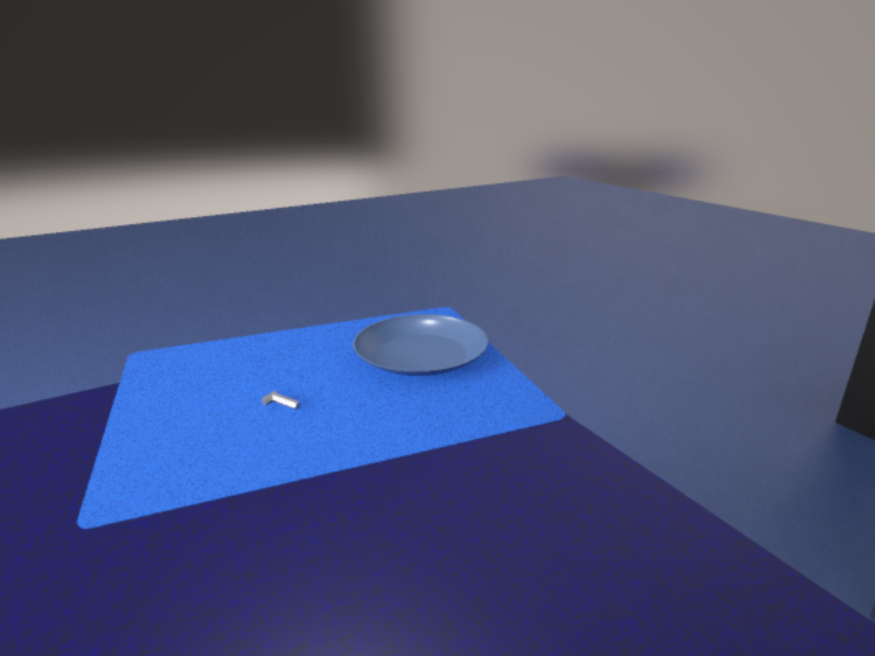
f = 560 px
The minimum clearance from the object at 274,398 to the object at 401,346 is 10 centimetres.
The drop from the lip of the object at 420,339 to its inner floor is 2 centimetres.
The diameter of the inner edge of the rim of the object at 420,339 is 17 centimetres.
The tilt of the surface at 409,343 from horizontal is 0 degrees.
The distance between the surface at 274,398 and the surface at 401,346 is 19 centimetres.
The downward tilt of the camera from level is 24 degrees.
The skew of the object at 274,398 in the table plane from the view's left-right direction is 32 degrees.
